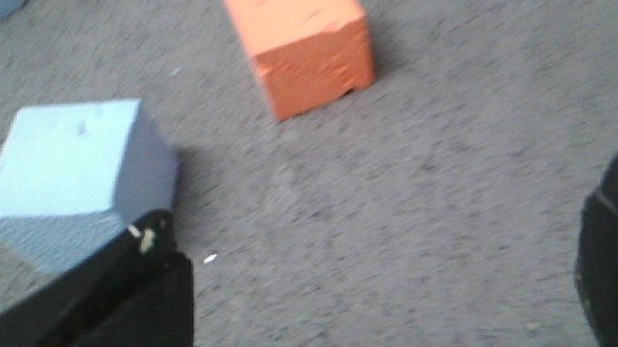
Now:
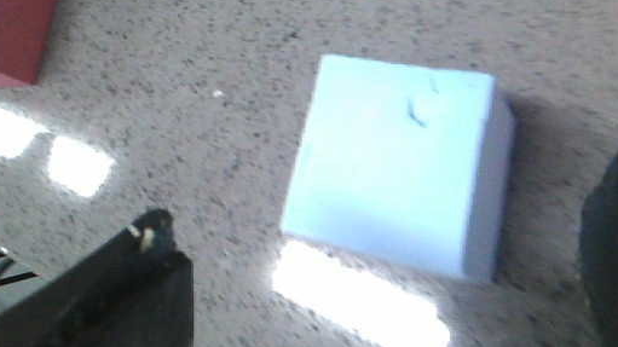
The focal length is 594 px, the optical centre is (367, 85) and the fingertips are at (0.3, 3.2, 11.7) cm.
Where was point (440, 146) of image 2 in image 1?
[99, 144]
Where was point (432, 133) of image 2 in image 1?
[93, 139]
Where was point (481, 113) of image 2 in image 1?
[130, 122]
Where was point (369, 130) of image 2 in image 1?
[49, 145]
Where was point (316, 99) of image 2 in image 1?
[10, 136]
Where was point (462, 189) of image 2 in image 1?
[113, 164]
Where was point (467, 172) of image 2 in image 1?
[117, 152]
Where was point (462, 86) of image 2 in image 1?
[118, 109]
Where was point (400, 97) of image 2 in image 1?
[73, 123]
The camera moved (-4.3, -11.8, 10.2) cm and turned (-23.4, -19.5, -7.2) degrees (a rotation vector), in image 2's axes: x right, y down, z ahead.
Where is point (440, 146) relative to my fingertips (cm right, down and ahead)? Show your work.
Match in image 1: (99, 144)
Lens distortion: small
With the camera's turn undone = (99, 144) rotated by (23.4, 19.5, 7.2) degrees = (322, -122)
Shift in y = -122 - 146 = -268 px
Pixels from centre = -122 - 85 = -207 px
Depth = (focal length * move down - pixels from centre * move ahead) / shift = (594 * (-11.8) - (-207) * 10.2) / (-268) = (-7009.2 - (-2111.4)) / (-268) = -4897.8 / (-268) = 18.3 cm
Right of the camera = (x - centre x) * depth / focal length = (440 - 367) * 18.3 / 594 = 2.2 cm
Down from the camera = (y - centre y) * depth / focal length = (146 - 85) * 18.3 / 594 = 1.9 cm
From the fingertips = (right, down, depth) - fingertips = (2.2, 1.9, 18.3) - (0.3, 3.2, 11.7) = (1.9, -1.3, 6.6) cm
Would closing now pinch that exact spot? no
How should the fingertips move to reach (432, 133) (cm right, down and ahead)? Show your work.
Match in image 1: (93, 139)
Lens distortion: small
With the camera's turn undone = (93, 139) rotated by (23.4, 19.5, 7.2) degrees = (317, -128)
Shift in y = -128 - 133 = -261 px
Pixels from centre = -128 - 85 = -213 px
Depth = (focal length * move down - pixels from centre * move ahead) / shift = (594 * (-11.8) - (-213) * 10.2) / (-261) = (-7009.2 - (-2172.6)) / (-261) = -4836.6 / (-261) = 18.5 cm
Right of the camera = (x - centre x) * depth / focal length = (432 - 367) * 18.5 / 594 = 2.0 cm
Down from the camera = (y - centre y) * depth / focal length = (133 - 85) * 18.5 / 594 = 1.5 cm
From the fingertips = (right, down, depth) - fingertips = (2.0, 1.5, 18.5) - (0.3, 3.2, 11.7) = (1.7, -1.7, 6.8) cm
Would closing now pinch that exact spot? no
